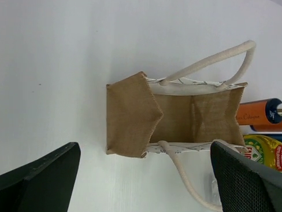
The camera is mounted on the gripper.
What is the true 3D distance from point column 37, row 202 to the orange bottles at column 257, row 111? 50 centimetres
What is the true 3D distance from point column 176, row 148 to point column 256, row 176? 27 centimetres
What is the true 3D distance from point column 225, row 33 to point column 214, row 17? 5 centimetres
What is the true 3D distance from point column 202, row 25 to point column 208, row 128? 28 centimetres
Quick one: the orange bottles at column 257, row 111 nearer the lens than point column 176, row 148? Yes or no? no
